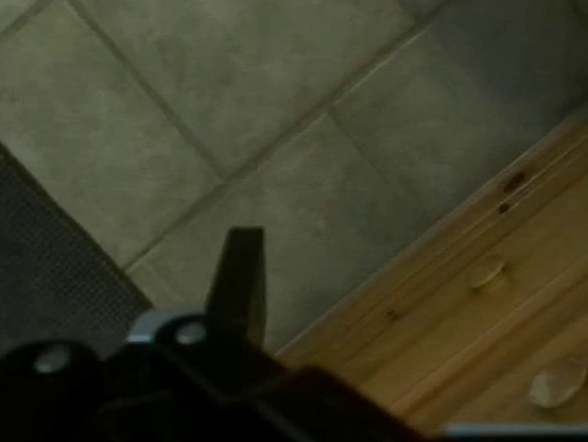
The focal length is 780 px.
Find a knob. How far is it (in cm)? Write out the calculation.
Position in the image: (556, 381)
Opposite edges: (533, 405), (582, 361)
Apparent span = √((582 - 533)² + (405 - 361)²) = 66 px
Actual span ≈ 4.4 cm
Distance = focal length × actual span / apparent span = 780 × 4.4 / 66 = 52.0 cm
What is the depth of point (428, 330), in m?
0.728
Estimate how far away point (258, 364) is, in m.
0.107
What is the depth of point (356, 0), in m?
0.959
